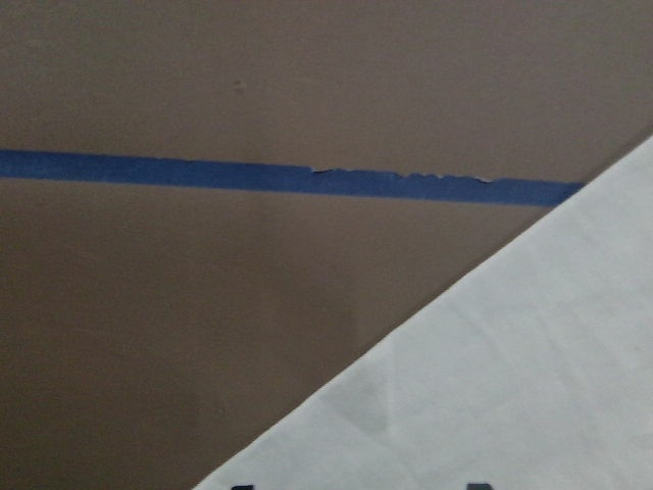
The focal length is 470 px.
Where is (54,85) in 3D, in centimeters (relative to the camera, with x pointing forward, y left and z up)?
(16.6, 9.6, 5.7)

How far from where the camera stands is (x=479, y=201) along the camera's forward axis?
0.18 metres

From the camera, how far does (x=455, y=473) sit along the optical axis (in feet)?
0.59

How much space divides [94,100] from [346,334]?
123 mm

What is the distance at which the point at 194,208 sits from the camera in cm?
17.1

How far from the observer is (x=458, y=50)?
0.580ft

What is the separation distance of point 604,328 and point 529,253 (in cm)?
4.2

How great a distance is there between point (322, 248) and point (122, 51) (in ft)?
0.33

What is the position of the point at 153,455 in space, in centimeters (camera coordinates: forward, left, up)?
(17.3, 6.3, -7.6)

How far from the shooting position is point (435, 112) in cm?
17.7

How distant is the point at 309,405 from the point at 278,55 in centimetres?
12.8

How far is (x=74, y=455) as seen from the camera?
0.17 metres

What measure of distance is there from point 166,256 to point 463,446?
13.1cm

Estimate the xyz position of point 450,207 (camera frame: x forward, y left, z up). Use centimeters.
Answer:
(17.8, -4.6, 1.5)

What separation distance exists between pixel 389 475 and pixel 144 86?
0.17m

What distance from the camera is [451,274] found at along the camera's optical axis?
0.588 ft

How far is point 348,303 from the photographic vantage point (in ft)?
0.58

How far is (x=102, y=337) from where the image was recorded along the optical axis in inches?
6.71
